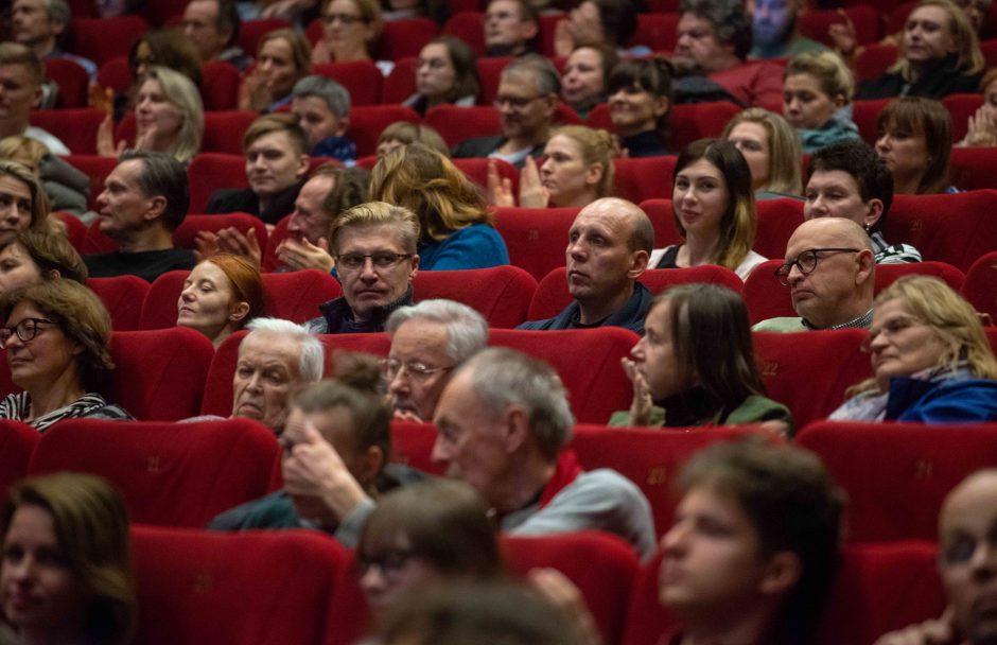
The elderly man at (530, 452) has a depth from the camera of 4.29 meters.
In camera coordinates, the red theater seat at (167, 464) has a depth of 4.72 meters.
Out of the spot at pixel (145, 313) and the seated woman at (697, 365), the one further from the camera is the spot at pixel (145, 313).
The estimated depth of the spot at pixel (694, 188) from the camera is 6.01 meters.
